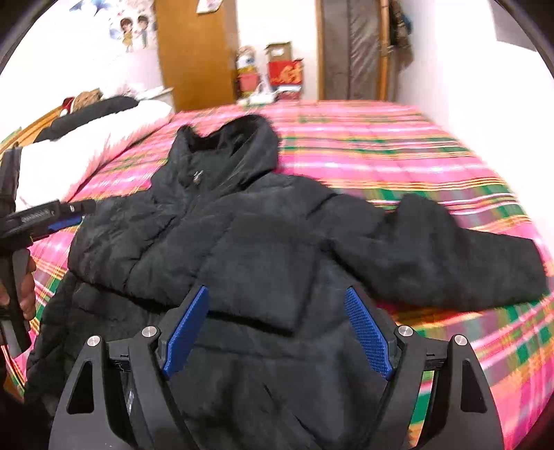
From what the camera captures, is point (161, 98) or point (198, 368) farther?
point (161, 98)

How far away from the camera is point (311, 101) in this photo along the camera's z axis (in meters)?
0.96

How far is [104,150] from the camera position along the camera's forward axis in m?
0.61

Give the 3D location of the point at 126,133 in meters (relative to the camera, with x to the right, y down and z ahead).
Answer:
(-0.652, -0.436, 0.691)

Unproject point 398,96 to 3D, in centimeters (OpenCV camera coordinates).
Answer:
(148.2, -165.1, 186.1)

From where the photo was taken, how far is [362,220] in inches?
9.89

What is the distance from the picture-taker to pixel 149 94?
1.11m

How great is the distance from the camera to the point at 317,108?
0.83m

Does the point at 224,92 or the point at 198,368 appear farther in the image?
the point at 224,92

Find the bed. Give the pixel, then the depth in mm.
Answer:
(398, 156), 457 mm

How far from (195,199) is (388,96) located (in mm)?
2824

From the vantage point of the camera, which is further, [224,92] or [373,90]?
[373,90]

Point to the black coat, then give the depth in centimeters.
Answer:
(242, 346), 16.7 centimeters

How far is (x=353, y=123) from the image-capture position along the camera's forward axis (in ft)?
2.14

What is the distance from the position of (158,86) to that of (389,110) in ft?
7.42

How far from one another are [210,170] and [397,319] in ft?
1.20

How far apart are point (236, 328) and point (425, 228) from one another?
0.763 ft

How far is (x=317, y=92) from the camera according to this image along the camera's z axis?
7.182 ft

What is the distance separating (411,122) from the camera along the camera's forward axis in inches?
24.00

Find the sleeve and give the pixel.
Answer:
(222, 263)
